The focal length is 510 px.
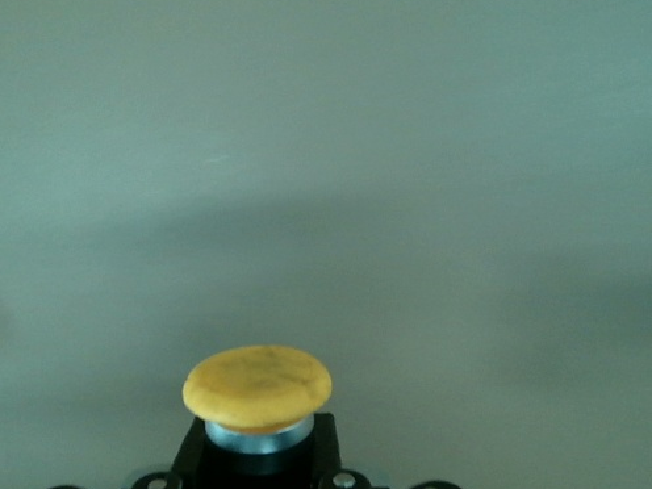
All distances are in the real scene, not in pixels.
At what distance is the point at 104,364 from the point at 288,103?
0.749 ft

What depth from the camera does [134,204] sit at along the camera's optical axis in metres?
0.336

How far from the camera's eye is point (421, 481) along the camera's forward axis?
32.3 cm

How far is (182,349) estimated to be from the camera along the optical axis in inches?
13.58

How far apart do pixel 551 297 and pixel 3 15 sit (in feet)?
1.300

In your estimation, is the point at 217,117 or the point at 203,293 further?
the point at 203,293

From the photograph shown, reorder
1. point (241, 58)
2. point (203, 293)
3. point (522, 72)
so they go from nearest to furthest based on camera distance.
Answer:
point (522, 72), point (241, 58), point (203, 293)

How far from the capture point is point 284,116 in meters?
0.307

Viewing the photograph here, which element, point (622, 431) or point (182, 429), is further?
point (182, 429)

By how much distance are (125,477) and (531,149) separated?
1.187 feet

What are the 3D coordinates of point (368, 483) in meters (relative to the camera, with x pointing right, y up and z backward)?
(0.010, -0.055, -0.117)

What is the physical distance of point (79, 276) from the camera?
1.165 feet

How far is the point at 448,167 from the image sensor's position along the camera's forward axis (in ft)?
0.955

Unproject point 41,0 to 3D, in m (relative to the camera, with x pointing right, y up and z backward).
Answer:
(-0.189, 0.162, -0.329)

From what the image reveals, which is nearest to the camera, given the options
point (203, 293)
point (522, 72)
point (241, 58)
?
point (522, 72)

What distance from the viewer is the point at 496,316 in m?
0.298

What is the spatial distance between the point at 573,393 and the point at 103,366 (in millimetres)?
311

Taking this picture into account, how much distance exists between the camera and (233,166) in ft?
1.044

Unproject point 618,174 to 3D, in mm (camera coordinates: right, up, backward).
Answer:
(152, 37, -273)

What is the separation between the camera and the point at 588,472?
0.300 metres

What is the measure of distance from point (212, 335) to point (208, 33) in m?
0.193

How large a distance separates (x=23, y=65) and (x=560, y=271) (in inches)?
14.53
